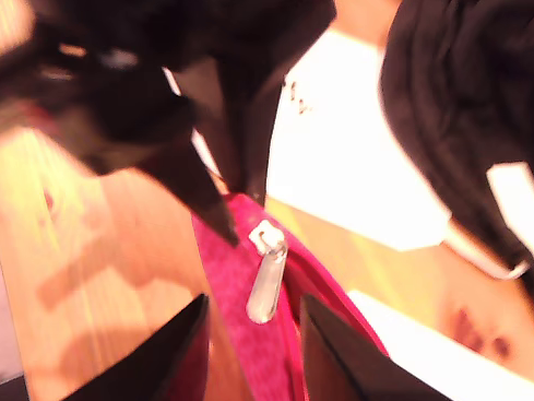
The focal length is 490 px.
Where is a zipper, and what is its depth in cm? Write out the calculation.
Position in the image: (268, 238)
Edges: (265, 323), (269, 222)
Apparent size = √((269 - 265)² + (323 - 222)²) = 101 px
Real size ≈ 4.1 cm
Depth = focal length × real size / apparent size = 490 × 4.1 / 101 = 19.9 cm
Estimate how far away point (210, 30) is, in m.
0.146
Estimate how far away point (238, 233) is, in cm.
19.3
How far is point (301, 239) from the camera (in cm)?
40.5
